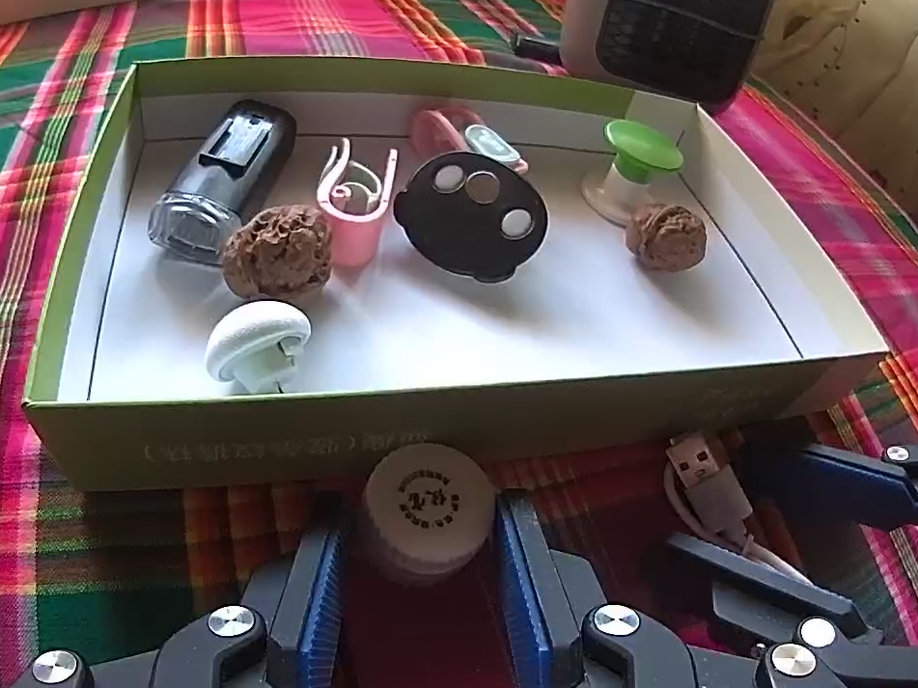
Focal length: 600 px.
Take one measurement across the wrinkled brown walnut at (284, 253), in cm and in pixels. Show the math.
Physical span ≈ 2.9 cm
Edges: (220, 255), (331, 252)
Span in pixels = √((331 − 220)² + (255 − 252)²) = 111 px
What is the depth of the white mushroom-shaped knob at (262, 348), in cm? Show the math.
Physical span ≈ 2.0 cm
Edges: (213, 330), (298, 362)
Span in pixels = √((298 − 213)² + (362 − 330)²) = 91 px
Distance from the camera = focal length × physical span / span in pixels = 600 × 2.0 / 91 = 13.2 cm
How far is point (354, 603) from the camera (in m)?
0.118
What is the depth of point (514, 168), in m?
0.191
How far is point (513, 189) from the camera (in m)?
0.177
